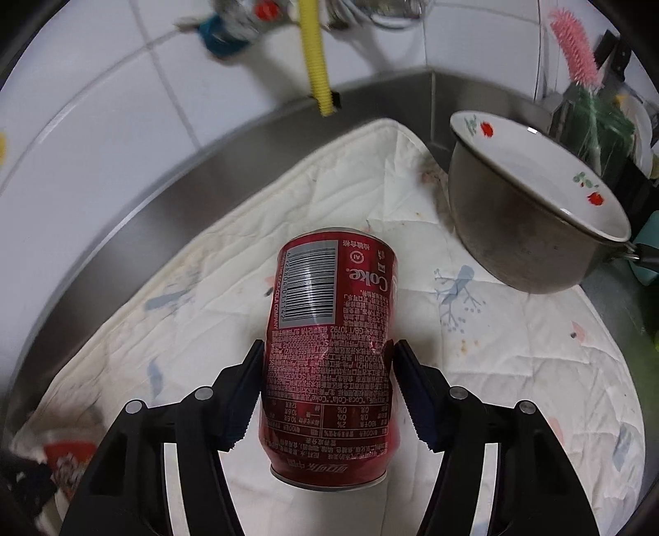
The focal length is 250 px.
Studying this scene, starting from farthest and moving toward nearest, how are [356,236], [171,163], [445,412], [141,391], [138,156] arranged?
[141,391]
[171,163]
[138,156]
[356,236]
[445,412]

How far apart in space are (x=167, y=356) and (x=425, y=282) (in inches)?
9.53

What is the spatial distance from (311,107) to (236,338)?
0.210m

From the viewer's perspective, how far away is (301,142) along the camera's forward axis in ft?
0.663

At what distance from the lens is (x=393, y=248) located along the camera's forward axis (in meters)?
0.220

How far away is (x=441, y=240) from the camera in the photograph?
21.5 centimetres

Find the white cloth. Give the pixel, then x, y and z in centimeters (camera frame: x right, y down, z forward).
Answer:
[515, 371], at (13.9, 6.8, 14.2)

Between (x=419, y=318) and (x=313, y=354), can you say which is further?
(x=419, y=318)

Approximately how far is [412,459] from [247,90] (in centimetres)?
30.3

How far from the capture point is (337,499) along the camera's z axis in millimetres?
122

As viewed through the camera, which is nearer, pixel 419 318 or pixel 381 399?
pixel 381 399

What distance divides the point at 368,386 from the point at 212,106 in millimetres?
217

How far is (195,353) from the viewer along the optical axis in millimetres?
197

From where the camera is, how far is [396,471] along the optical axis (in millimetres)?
127

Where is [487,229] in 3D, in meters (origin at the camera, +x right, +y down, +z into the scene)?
(0.122, -0.040, 0.165)

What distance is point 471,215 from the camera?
0.576 ft

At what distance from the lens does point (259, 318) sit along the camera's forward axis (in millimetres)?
206

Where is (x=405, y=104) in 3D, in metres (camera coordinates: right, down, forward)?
(0.092, -0.212, 0.242)
